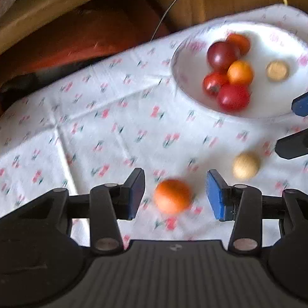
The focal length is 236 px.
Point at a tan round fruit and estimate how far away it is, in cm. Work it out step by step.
Position in the image: (245, 166)
Edge pixels: (246, 151), (246, 179)
Apparent size = 179 - 151 = 28 px
True size ~ 2.5 cm
Distance = focal length * true size / apparent size = 236 * 2.5 / 28 = 21.1 cm
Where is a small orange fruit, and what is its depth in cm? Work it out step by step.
Position in the image: (172, 195)
Edge pixels: (155, 205), (190, 187)
Apparent size = sqrt((190 - 155)**2 + (205 - 187)**2) = 39 px
True size ~ 3.2 cm
Distance = focal length * true size / apparent size = 236 * 3.2 / 39 = 19.4 cm
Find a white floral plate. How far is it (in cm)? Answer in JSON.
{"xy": [282, 98], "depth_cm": 24.9}
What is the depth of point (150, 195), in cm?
20.5
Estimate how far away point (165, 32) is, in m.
0.437
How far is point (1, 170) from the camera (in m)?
0.231
